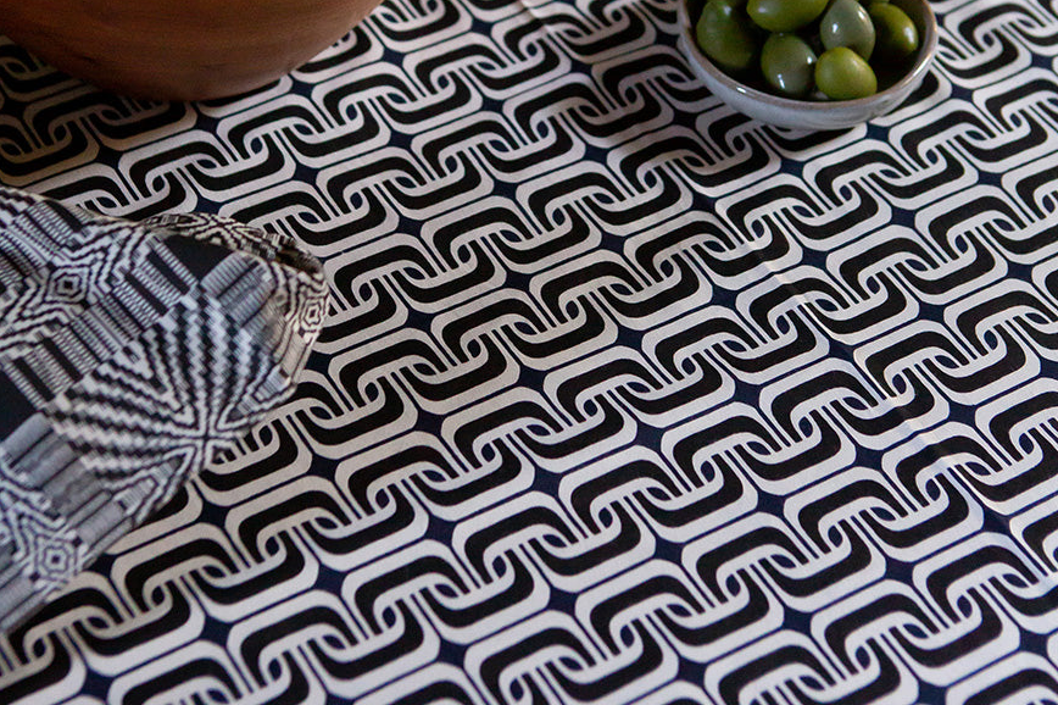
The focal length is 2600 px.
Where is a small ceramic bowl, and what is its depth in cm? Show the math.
Position in the image: (808, 106)
Endpoints: (681, 46), (934, 46)
Apparent size = 934 - 681 = 253 px
True size ≈ 9.3 cm
Distance = focal length * true size / apparent size = 2600 * 9.3 / 253 = 95.6 cm
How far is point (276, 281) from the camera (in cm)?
87.9
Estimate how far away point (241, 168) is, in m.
0.956
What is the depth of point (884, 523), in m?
0.859
